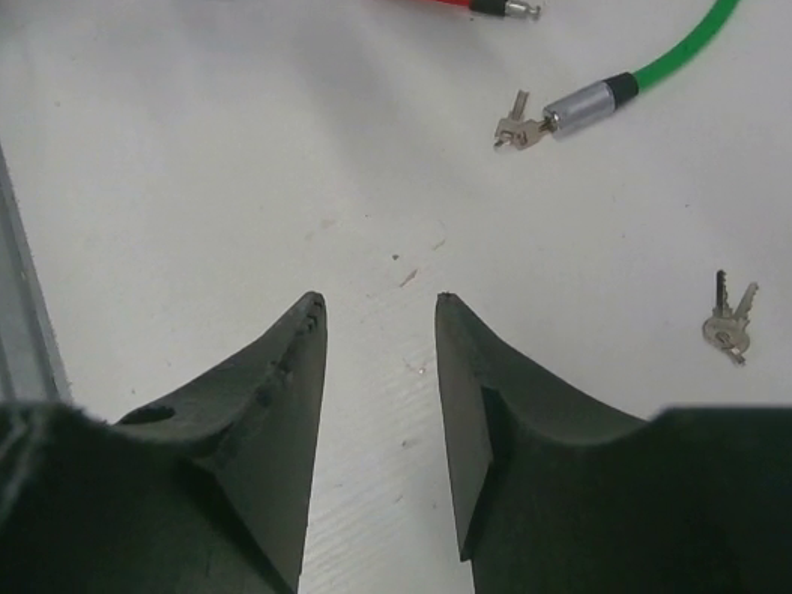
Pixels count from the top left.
Sideways, where's the key @ x=723, y=330 compared to the fingertips in meters? A rough figure will do. Right 0.19 m.
From where this photo was taken, how far away is the key @ x=723, y=330 in meters? A rough figure will do. 0.32 m.
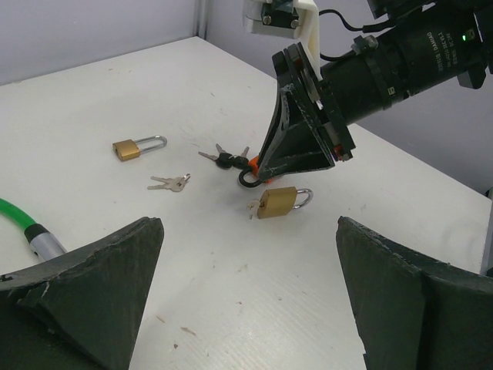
Sideways, where's the brass padlock @ x=127, y=150 compared to the fingertips in meters? A rough figure will do. Left 0.16 m.
From where this photo was taken, how far away is the brass padlock @ x=127, y=150 in meters? A rough figure will do. 0.40 m.
